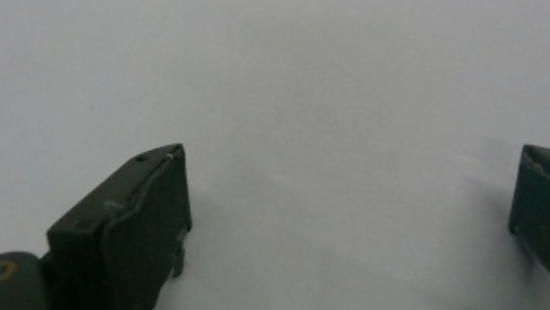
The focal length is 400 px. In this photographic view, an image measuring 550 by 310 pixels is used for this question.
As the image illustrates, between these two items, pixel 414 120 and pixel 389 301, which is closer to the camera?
pixel 389 301

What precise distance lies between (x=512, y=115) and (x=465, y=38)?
0.106ft

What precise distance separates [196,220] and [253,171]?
0.02 m

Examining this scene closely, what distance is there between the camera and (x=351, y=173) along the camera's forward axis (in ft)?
0.36

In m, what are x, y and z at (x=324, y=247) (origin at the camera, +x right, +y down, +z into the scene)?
(0.013, 0.024, 0.102)

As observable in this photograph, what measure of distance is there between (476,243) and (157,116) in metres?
0.10

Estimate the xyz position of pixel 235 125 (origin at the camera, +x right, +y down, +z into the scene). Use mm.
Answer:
(-12, -9, 120)

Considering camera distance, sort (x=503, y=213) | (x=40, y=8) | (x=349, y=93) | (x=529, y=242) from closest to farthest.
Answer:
(x=529, y=242) < (x=503, y=213) < (x=349, y=93) < (x=40, y=8)

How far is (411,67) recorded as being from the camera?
125 mm

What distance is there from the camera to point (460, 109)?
11.6 cm

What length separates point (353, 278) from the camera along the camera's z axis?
0.322 feet

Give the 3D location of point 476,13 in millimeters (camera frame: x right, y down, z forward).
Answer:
(72, -51, 133)

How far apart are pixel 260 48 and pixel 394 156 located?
58 mm

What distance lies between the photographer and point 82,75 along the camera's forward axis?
0.13m

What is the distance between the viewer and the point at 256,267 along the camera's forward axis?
0.334 feet

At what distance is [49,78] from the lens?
0.13 meters

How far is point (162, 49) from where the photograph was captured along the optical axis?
13.6 centimetres

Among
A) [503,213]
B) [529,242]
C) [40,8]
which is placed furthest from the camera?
[40,8]

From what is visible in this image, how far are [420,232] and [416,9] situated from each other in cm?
8.2

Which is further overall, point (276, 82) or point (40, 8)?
point (40, 8)

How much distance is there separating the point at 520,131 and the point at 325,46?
67 mm

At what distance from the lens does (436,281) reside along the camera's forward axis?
9.6cm

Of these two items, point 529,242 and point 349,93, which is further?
point 349,93
